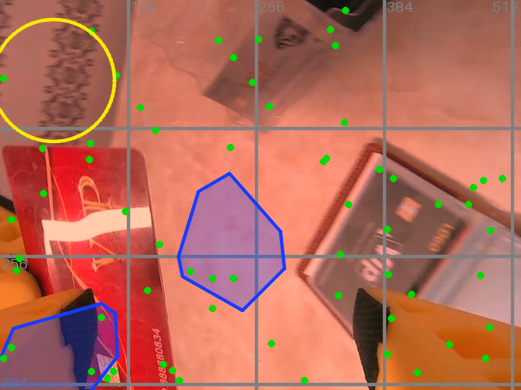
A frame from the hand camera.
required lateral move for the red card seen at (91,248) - left
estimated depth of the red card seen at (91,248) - 10.8cm
